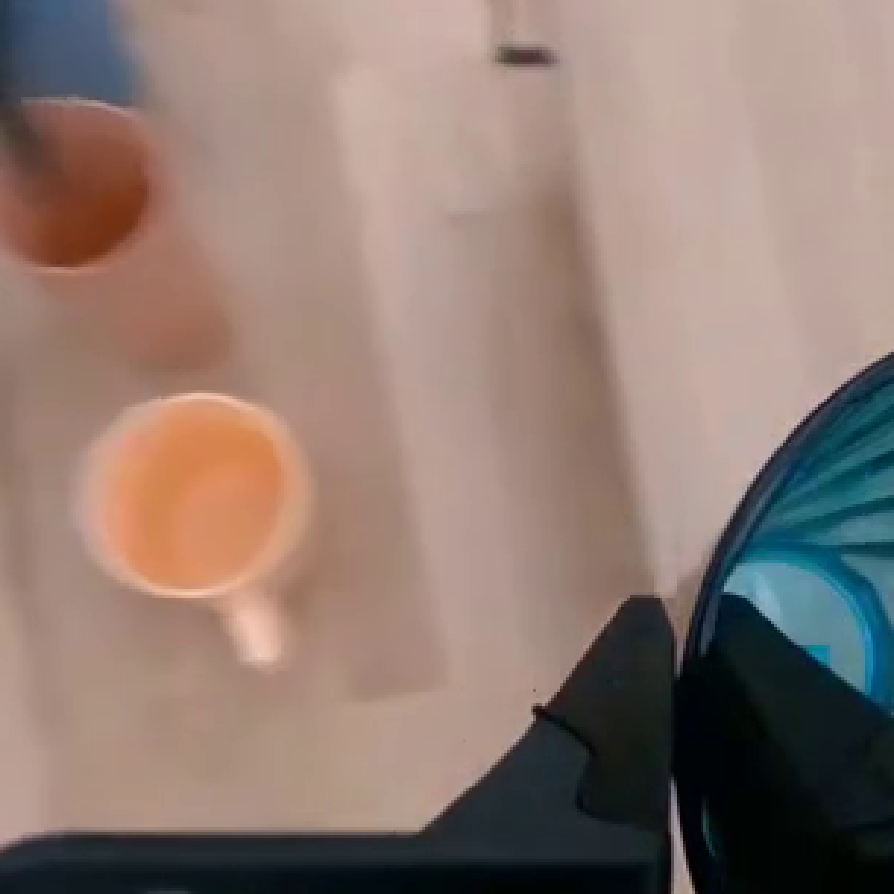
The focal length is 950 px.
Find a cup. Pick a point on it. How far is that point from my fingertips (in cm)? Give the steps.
Where the fingertips would meet: pixel (679, 635), depth ~ 10.9 cm
Cup: pixel (194, 493), depth ~ 45.3 cm
Ahead = object depth - fingertip depth = 45.3 - 10.9 = 34.4 cm
Right of the fingertips ~ -19.9 cm
Down from the fingertips ~ -0.9 cm
Straight-line distance = sqrt(ahead**2 + right**2 + down**2) = sqrt(34.4**2 + (-19.9)**2 + (-0.9)**2) = 39.8 cm
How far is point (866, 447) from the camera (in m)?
0.133
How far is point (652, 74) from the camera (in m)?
0.393
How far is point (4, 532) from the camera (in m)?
0.457
